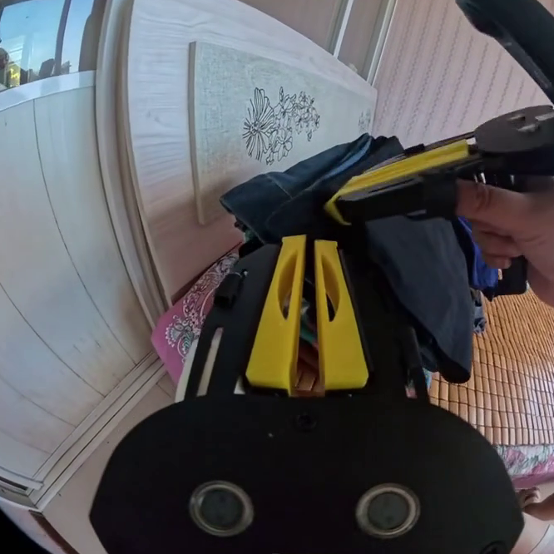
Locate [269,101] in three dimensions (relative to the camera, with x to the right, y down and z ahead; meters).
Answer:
(-0.035, -0.458, 0.512)

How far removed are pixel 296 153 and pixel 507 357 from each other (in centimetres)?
96.1

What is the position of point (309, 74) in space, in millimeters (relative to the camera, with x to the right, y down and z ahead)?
(83, -667, 589)

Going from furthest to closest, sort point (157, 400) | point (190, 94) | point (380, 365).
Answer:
point (157, 400) > point (190, 94) > point (380, 365)

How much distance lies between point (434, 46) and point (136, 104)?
7.721 ft

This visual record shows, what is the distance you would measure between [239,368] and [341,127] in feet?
4.236

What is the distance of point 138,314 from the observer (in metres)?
0.663

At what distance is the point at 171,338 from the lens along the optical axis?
0.453 meters

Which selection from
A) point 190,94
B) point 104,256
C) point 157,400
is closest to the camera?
point 190,94

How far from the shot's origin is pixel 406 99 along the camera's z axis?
1.469 meters

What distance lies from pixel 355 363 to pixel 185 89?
488 millimetres

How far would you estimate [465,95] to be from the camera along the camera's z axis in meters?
1.154

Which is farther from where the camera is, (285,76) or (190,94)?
(285,76)

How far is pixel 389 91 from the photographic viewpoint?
150.0 cm

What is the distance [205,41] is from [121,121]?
0.705 ft

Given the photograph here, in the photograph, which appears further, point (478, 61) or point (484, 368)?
point (478, 61)

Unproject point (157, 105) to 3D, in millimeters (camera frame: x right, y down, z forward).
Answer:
(-221, -279, 310)

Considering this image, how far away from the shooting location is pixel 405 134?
65.72 inches

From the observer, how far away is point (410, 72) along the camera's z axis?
129.6 centimetres

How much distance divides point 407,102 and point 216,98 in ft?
6.701

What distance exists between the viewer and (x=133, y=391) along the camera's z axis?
769 millimetres

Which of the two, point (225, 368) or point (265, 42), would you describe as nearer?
point (225, 368)

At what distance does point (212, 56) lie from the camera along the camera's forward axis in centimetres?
31.8
